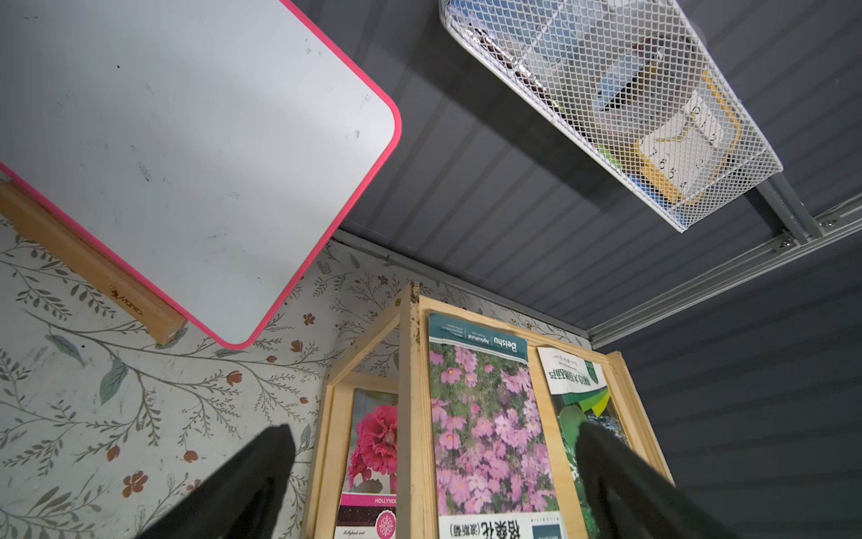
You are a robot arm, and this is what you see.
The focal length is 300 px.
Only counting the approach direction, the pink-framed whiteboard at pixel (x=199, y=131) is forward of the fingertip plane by 22 centimeters.
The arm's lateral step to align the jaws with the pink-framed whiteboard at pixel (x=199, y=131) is 20 centimeters left.
